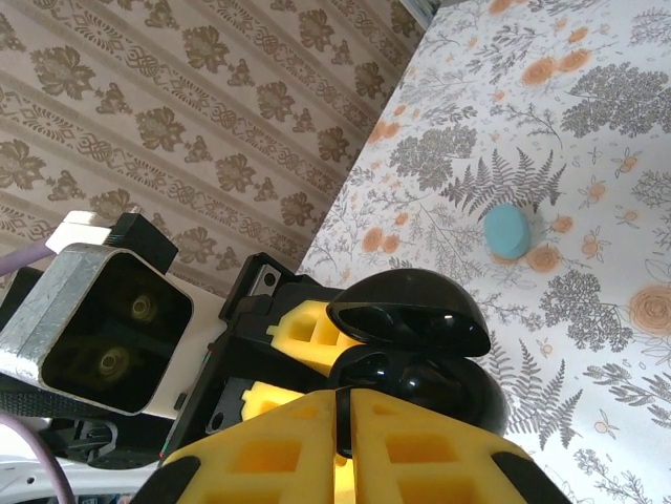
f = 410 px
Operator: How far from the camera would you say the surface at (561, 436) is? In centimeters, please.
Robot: I'd estimate 33.7 centimeters.
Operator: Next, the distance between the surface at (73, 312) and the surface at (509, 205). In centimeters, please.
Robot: 41.7 centimeters or so.
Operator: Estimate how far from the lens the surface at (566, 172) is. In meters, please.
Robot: It's about 0.427 meters away.
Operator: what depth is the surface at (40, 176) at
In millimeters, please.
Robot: The depth is 562 millimeters.
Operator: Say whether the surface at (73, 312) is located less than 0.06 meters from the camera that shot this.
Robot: no
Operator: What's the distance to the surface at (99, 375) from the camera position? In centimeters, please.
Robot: Its depth is about 11.5 centimeters.
